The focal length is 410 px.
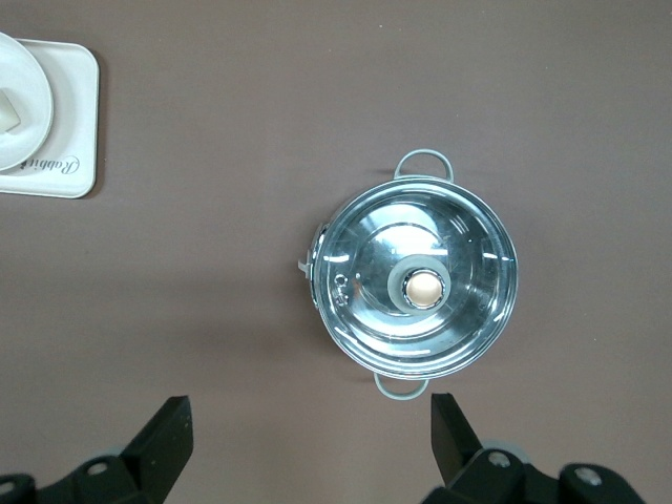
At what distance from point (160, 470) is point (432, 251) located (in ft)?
1.58

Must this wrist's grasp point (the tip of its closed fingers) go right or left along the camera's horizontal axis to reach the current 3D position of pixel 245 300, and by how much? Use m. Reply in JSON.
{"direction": "left", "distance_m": 0.131}

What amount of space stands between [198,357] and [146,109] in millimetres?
381

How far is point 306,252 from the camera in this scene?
2.007 feet

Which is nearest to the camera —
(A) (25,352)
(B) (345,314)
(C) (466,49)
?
(B) (345,314)

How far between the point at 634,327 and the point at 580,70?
39.4cm

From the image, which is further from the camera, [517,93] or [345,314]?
[517,93]

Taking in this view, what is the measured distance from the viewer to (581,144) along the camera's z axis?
595mm

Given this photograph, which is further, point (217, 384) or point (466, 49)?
point (217, 384)

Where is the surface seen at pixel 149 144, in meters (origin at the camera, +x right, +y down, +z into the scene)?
(-0.281, -0.163, 0.601)

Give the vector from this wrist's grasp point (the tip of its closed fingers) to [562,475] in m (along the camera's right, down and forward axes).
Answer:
(0.065, -0.006, -0.066)

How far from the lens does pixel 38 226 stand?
612 mm

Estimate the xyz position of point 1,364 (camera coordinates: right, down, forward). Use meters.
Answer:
(-0.527, 0.174, 0.630)

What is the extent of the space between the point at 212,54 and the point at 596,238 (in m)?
0.63

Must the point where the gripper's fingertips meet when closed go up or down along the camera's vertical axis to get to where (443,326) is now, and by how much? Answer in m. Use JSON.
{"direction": "down", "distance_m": 0.040}

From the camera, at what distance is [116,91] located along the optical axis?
595 millimetres

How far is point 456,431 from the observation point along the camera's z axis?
11.9 centimetres

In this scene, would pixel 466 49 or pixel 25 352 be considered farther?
pixel 25 352

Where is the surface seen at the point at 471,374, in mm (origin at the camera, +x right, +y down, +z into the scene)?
(206, 186, 625)

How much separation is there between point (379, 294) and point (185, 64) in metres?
0.44

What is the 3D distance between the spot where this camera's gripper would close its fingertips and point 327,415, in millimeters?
507

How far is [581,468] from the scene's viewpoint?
3.86 inches

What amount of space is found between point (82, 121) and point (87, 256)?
0.662ft

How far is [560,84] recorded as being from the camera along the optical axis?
1.931ft

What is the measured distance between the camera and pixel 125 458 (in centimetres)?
11.4

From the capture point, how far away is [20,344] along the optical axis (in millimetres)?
627

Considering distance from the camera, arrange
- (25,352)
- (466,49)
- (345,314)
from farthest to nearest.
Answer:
1. (25,352)
2. (466,49)
3. (345,314)
